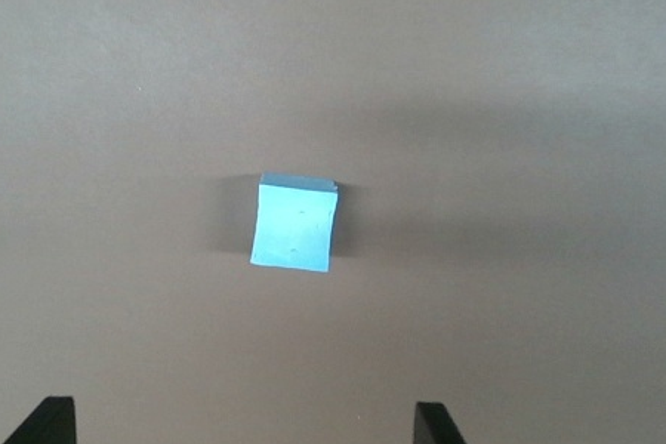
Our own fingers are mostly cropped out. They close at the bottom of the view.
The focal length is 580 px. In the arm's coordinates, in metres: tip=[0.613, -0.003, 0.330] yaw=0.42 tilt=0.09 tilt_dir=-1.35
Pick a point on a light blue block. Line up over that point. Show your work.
Light blue block: pixel (295, 204)
Spot straight below the gripper: (274, 236)
Gap right in the image ≈ 0.016 m
Gap up in the image ≈ 0.024 m
Image right, in the arm's axes = (cos(yaw), sin(yaw)) = (cos(0.42), sin(0.42)) = (0.913, 0.408)
Image up, in the arm's axes = (-sin(yaw), cos(yaw)) = (-0.408, 0.913)
Move = gap right × image right + gap up × image up = 0.016 × (0.913, 0.408) + 0.024 × (-0.408, 0.913) = (0.005, 0.028) m
Target = tip + move = (0.613, -0.003) + (0.005, 0.028) = (0.618, 0.025) m
Distance to move = √(0.005² + 0.028²) = 0.028 m
Lined up before the move (within 0.02 m)? 0.028 ≥ 0.02, so no
